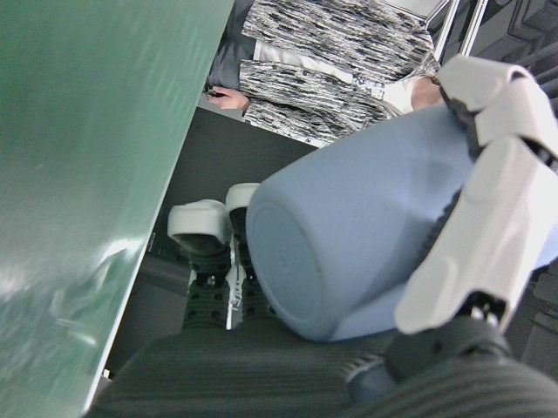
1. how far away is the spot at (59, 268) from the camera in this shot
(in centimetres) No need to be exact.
Approx. 20 centimetres.
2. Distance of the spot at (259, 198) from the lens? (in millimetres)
Approx. 112 millimetres.
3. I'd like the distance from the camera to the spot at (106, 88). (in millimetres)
Approx. 181 millimetres.
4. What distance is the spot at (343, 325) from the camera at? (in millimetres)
Approx. 97 millimetres.
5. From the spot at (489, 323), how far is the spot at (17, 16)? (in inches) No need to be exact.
Approx. 6 inches.
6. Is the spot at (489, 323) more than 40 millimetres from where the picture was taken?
Yes.
